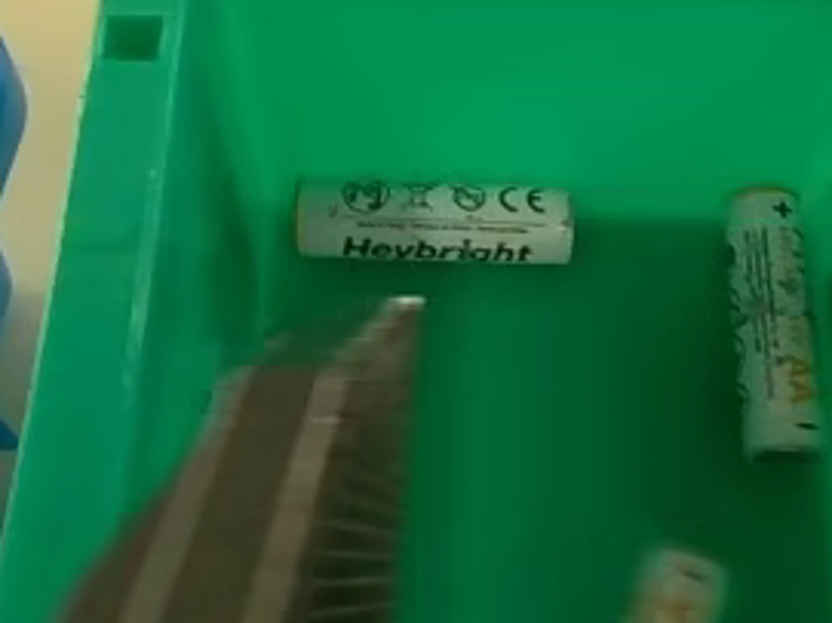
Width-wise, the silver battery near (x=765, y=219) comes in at 1.3 cm.
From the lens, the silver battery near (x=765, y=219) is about 22.0 cm away.
